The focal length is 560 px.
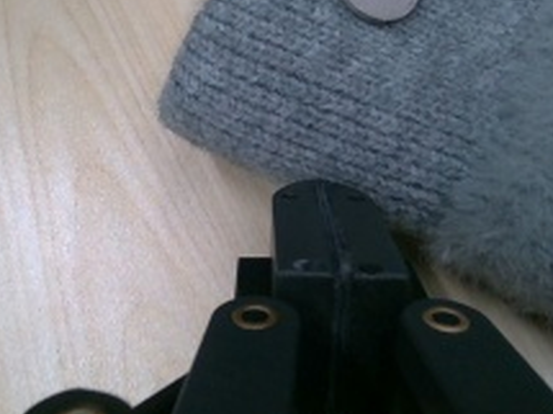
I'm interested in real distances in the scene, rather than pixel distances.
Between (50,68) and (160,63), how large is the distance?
1.18 inches

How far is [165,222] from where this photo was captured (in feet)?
0.421

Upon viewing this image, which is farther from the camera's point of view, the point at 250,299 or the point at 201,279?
the point at 201,279

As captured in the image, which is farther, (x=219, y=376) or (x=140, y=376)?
(x=140, y=376)

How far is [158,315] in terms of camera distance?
122 mm

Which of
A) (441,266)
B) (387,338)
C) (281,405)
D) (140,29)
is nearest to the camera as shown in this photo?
(281,405)

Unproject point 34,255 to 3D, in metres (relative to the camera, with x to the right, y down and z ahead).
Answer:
(-0.056, 0.011, 0.128)

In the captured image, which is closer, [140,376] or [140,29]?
[140,376]

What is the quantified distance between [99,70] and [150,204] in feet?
0.135

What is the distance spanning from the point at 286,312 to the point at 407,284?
0.055ft

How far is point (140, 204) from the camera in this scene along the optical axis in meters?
0.130

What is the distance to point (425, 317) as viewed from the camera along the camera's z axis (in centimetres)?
7.4

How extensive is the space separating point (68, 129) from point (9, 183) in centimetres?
1.9

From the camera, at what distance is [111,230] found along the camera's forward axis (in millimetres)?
129

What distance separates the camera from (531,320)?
117mm

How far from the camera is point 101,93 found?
14.1 cm

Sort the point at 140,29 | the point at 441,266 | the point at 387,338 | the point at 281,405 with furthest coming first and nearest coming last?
the point at 140,29
the point at 441,266
the point at 387,338
the point at 281,405

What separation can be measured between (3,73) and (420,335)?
129mm

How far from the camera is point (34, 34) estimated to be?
0.149 meters

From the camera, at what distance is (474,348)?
67mm

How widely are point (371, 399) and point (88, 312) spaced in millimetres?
70

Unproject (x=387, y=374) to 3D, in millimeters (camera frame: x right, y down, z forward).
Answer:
(15, 23, 79)

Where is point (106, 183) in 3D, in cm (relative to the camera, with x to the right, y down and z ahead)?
(-4.1, -0.6, 13.3)
